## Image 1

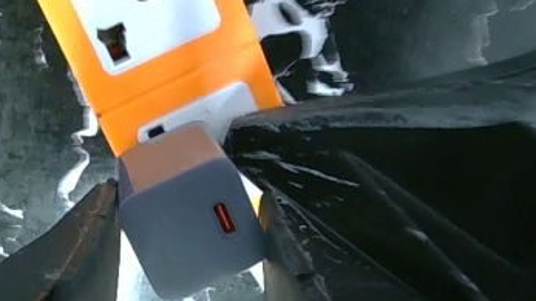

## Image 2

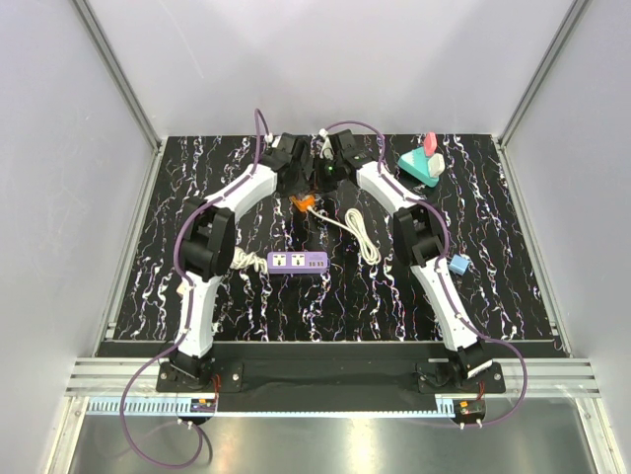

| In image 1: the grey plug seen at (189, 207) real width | 1.1 inches. |
